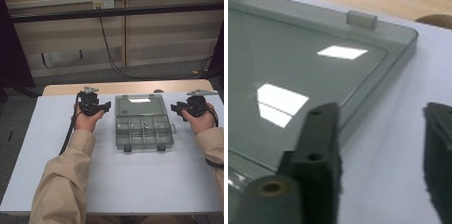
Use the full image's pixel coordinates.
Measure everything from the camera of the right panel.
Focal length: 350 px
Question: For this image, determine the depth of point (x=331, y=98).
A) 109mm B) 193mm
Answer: B) 193mm

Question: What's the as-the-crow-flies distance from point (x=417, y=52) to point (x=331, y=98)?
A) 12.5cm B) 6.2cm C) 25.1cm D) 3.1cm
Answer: B) 6.2cm

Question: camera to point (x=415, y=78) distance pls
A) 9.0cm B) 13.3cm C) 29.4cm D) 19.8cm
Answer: D) 19.8cm

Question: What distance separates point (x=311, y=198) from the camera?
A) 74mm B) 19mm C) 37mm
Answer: A) 74mm

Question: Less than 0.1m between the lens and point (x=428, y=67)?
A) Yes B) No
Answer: B) No

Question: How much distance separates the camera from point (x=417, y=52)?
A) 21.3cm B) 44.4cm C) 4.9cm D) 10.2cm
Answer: A) 21.3cm

